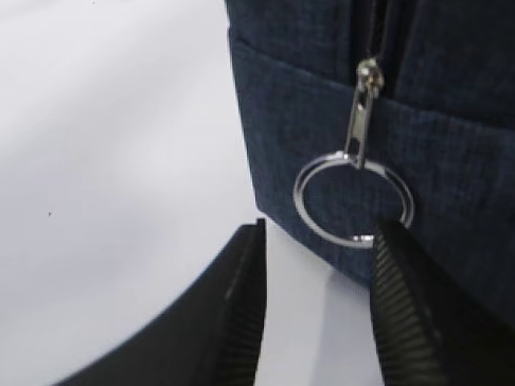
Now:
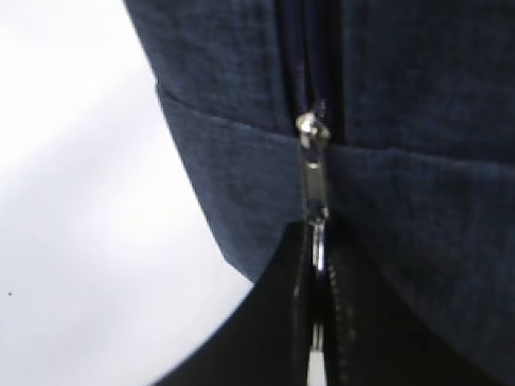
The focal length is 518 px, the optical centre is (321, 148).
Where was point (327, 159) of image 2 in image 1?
[374, 109]
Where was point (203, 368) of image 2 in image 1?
on the gripper
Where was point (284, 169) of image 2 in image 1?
[333, 116]
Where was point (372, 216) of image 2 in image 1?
[406, 168]
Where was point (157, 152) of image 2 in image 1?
[185, 103]
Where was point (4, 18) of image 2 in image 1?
out of view
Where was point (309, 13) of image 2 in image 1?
out of view
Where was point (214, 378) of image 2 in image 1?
on the gripper
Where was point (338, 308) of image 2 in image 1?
on the gripper
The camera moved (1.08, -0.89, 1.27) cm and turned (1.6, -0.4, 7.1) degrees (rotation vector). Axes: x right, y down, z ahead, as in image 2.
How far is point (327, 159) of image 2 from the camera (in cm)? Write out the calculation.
In image 1: (374, 109)
Lens distortion: small
Corrected for the turn = (374, 109) rotated by (-1.6, 0.4, -7.1) degrees = (373, 117)
Shift in x = 373 - 327 = 46 px
Pixels from centre = 373 - 321 = 52 px
Depth = (focal length · move right - pixels from centre · move ahead) / shift = (518 · 1.08 - 52 · 1.27) / 46 = (559.44 - 66.04) / 46 = 493.4 / 46 = 10.7 cm
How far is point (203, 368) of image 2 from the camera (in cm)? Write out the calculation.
In image 1: it moves with the camera, so can't triangulate
Estimated depth ≈ 6.6 cm
